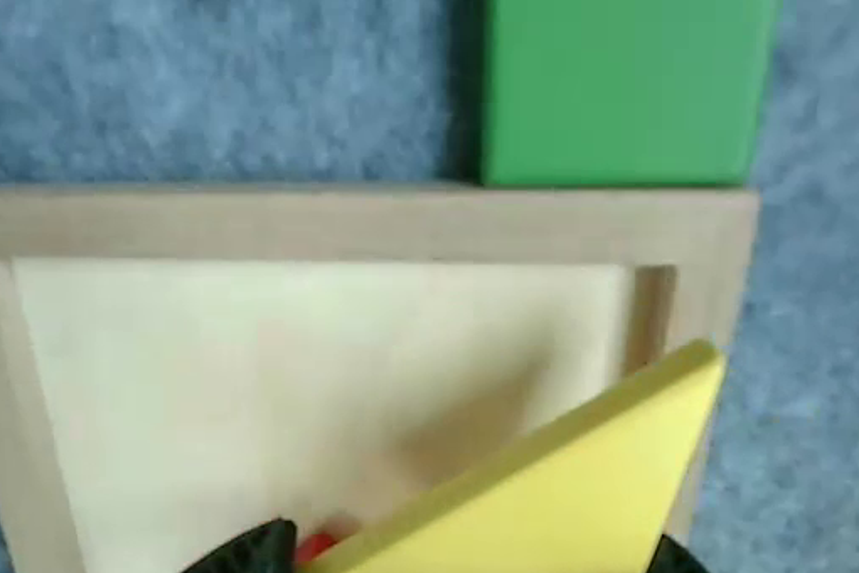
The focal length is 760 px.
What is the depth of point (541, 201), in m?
0.105
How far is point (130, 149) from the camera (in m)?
0.115
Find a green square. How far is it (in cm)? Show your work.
Location: (613, 88)
Opposite edges: (487, 90), (762, 90)
Span in pixels = 762 - 487 = 275 px
True span ~ 3.5 cm
Depth = focal length * true span / span in pixels = 760 * 3.5 / 275 = 9.7 cm
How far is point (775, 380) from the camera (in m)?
0.124
